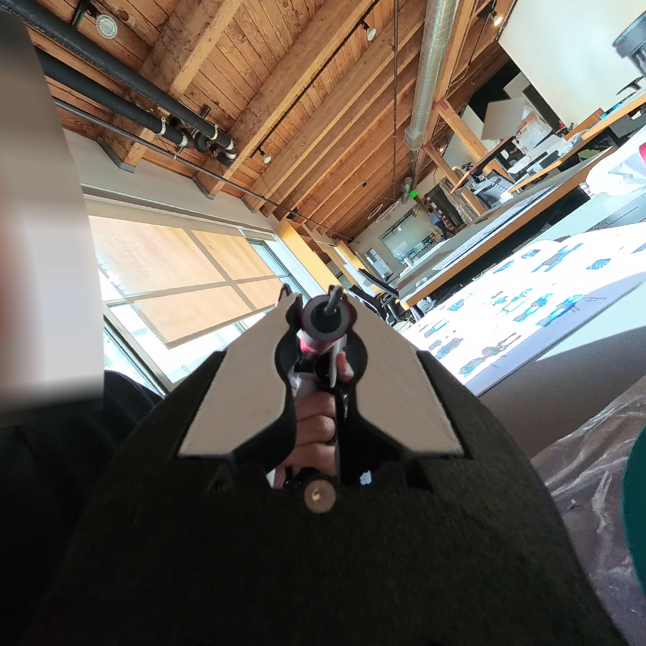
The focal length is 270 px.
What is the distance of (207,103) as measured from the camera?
2.872 meters

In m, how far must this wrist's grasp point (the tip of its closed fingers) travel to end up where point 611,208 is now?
0.540

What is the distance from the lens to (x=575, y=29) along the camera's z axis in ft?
13.404

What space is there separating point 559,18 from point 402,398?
721.1 centimetres

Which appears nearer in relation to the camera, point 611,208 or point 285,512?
point 285,512

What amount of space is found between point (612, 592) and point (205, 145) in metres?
3.921

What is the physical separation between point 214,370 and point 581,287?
0.382 m

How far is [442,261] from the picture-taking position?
1268mm

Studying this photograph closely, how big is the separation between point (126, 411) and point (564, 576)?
1.205ft

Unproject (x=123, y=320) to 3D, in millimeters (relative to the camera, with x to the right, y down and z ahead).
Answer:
(-1383, -18, 1880)

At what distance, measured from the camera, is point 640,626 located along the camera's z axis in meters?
0.095

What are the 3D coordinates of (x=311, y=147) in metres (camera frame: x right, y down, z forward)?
(-0.188, -2.762, 4.274)

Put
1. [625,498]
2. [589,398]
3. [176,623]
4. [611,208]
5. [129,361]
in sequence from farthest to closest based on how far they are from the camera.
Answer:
[129,361]
[611,208]
[589,398]
[625,498]
[176,623]

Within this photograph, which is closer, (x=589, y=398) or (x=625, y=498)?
(x=625, y=498)

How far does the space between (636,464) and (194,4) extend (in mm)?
3260

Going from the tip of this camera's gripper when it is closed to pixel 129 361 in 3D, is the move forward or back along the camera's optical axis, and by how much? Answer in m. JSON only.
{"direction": "forward", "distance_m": 1.638}

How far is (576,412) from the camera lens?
0.179 meters

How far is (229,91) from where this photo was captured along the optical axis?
9.635 ft

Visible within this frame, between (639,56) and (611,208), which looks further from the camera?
(611,208)

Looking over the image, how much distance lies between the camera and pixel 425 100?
16.061 ft

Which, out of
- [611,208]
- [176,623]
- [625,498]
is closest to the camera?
[176,623]

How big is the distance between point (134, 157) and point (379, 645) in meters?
3.361

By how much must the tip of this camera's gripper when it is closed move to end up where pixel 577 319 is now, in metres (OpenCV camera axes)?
(0.242, 0.011, 0.105)

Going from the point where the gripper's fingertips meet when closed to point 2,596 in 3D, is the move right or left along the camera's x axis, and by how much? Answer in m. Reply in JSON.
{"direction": "left", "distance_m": 0.188}

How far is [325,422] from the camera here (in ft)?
0.708

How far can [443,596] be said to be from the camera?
40 mm

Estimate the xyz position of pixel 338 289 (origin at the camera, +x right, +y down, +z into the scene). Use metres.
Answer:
(0.007, -0.014, 0.113)
